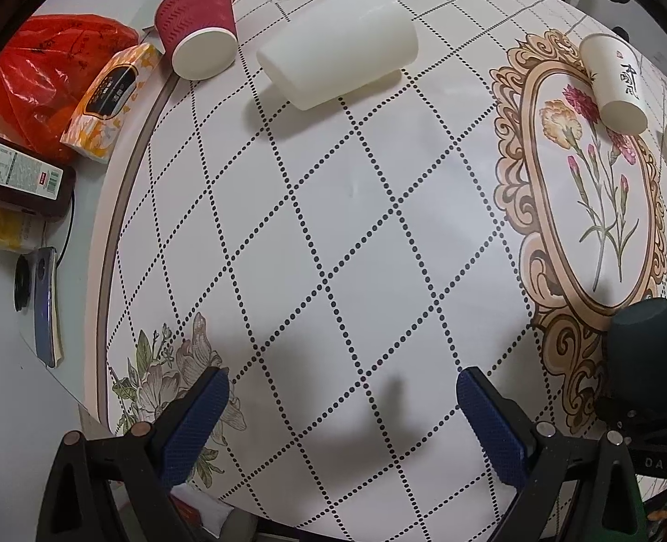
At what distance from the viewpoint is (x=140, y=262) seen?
1.015 ft

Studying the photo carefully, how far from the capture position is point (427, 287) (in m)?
0.251

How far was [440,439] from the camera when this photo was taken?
0.231 meters

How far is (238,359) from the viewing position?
27.2 centimetres

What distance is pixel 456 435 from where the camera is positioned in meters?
0.229

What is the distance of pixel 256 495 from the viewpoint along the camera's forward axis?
0.828 ft

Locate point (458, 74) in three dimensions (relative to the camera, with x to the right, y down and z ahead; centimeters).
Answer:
(15.1, -24.4, 26.5)

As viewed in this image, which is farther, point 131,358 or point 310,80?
point 131,358

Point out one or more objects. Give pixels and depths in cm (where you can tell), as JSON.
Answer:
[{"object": "tissue pack", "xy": [112, 100]}, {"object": "large white cup", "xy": [339, 54], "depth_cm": 20.4}, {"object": "table", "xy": [339, 230], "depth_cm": 26.9}, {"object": "red paper cup", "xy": [197, 26]}]

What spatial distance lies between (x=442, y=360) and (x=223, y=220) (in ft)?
0.870

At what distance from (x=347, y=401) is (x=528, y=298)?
20.5 centimetres

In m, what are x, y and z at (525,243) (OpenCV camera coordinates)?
(0.191, -0.030, 0.238)

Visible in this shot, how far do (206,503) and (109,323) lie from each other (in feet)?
0.952

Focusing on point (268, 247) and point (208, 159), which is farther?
point (208, 159)

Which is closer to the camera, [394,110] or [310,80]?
[310,80]

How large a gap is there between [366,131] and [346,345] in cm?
21.8

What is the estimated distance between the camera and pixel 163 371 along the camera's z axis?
287 millimetres

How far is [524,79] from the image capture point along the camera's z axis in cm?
25.1
